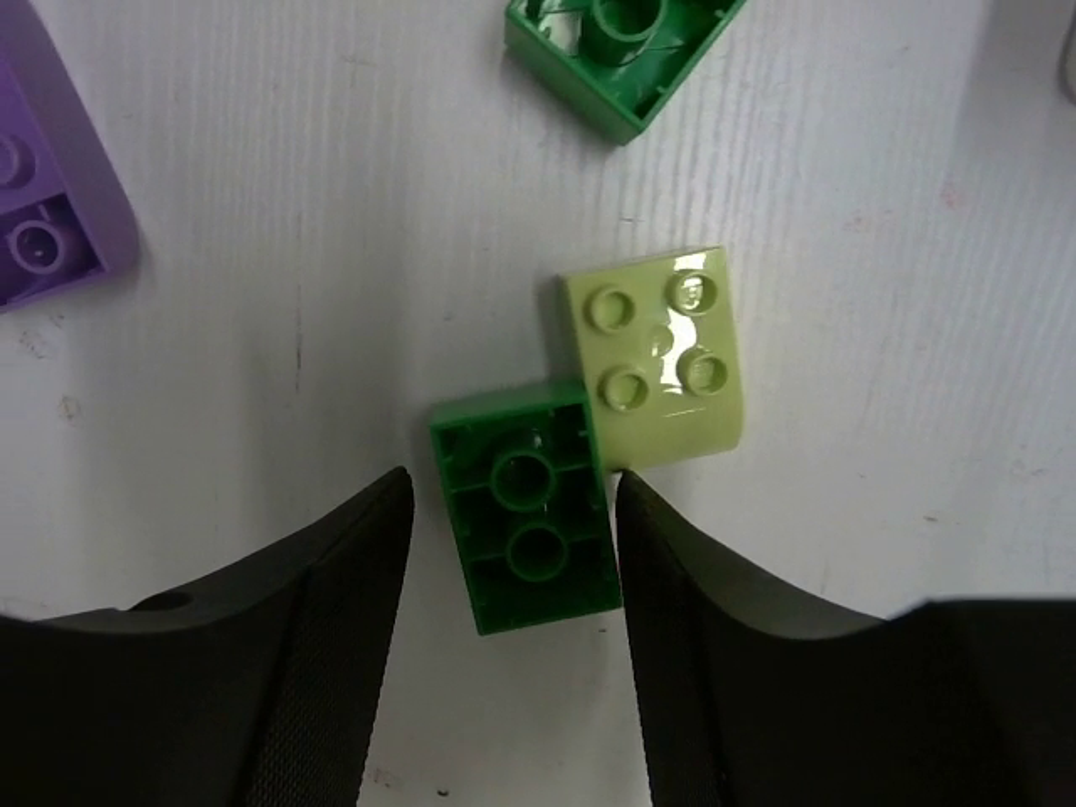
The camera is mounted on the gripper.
**Question:** To put a marker next to the purple brick at (69, 231) on the side farthest from the glossy square green lego at (651, 320), should it go on the right or left of the purple brick at (69, 231) in the photo?
A) right B) left
**Answer:** B)

**Question:** Suppose the glossy square green lego at (651, 320) gets packed so it sits right over the purple brick at (69, 231). In the photo, does the glossy square green lego at (651, 320) move left or right?
A) left B) right
**Answer:** A)

